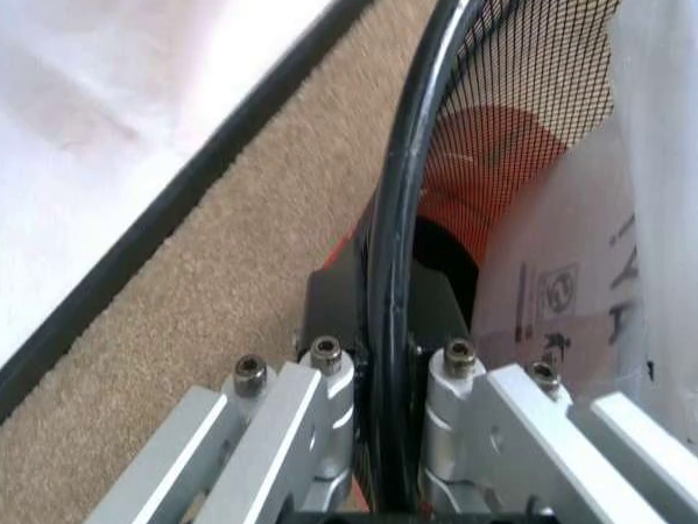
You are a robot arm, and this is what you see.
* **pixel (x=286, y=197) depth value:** 42.5 cm.
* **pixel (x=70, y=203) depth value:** 27.7 cm.
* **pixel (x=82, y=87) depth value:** 23.3 cm.
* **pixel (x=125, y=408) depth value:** 38.7 cm.
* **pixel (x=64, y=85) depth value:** 22.3 cm.
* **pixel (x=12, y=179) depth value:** 23.2 cm.
